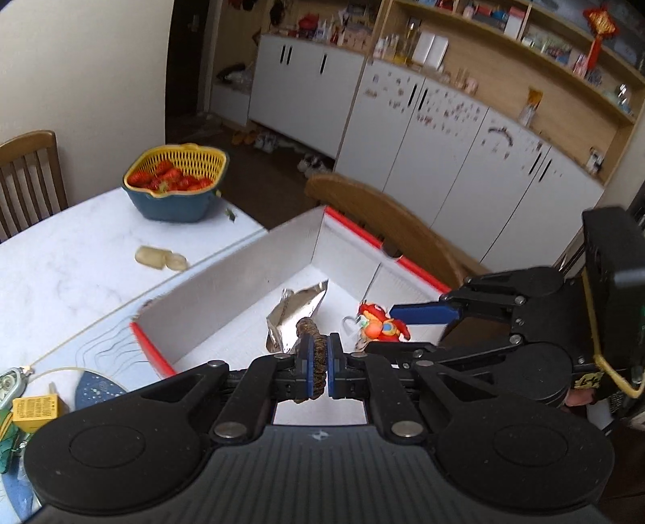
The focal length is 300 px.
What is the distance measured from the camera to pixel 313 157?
2.246 meters

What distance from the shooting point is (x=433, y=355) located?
16.7 cm

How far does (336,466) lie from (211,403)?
0.046 m

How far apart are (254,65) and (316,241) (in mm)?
2629

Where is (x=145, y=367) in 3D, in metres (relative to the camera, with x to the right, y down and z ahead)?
(-0.201, 0.114, 0.295)

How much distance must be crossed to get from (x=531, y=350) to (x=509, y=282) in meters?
0.074

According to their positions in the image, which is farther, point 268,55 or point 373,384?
point 268,55

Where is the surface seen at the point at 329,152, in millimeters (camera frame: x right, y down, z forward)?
(78, -852, 2117)

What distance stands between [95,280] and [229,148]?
2272 mm

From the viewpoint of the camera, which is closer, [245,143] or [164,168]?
[164,168]

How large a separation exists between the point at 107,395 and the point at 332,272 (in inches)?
13.79

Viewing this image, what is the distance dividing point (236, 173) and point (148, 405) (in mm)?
2212

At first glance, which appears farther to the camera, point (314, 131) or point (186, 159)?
point (314, 131)

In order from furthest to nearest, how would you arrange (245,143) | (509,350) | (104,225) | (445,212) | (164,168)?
(245,143)
(445,212)
(164,168)
(104,225)
(509,350)

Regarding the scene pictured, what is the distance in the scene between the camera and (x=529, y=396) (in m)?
0.109

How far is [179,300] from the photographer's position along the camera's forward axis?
26.4cm

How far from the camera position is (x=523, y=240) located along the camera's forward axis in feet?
4.956

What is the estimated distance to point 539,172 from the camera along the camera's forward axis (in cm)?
127.7

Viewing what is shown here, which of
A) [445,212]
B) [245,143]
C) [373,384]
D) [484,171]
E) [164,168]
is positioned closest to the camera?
[373,384]

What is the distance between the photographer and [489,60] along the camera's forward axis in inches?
53.21

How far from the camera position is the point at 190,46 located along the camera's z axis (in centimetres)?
213.6

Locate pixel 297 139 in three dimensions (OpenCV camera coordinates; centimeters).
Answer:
(-17.4, -101.9, 223.8)

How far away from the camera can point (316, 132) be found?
209.0cm
